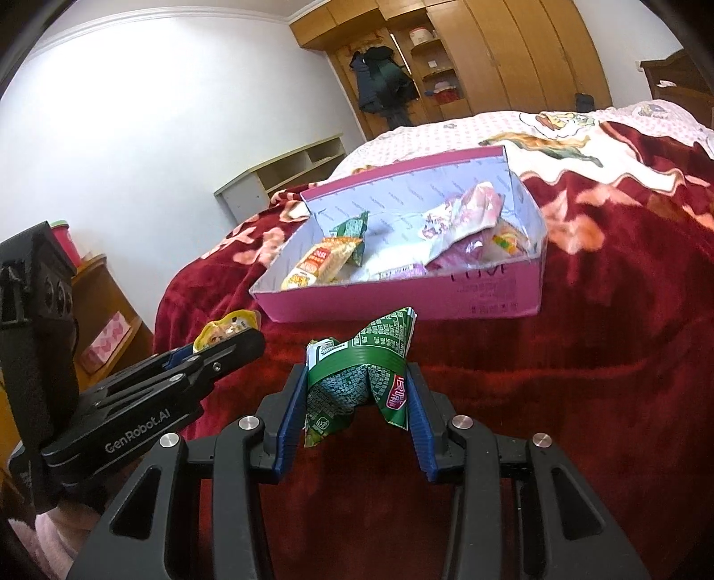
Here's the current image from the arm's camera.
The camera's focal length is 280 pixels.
The range from the camera to point (275, 512) is 12.3 cm.
The photo places point (535, 99) at a depth of 166.8 cm.
From the lens, point (344, 319) is about 24.9 cm away.
Between point (509, 97) and point (176, 127), the object deeper in the scene is point (509, 97).
Point (430, 409) appears at a camera distance of 8.3 cm.
Point (462, 459) has a depth from the camera of 6.4 cm.
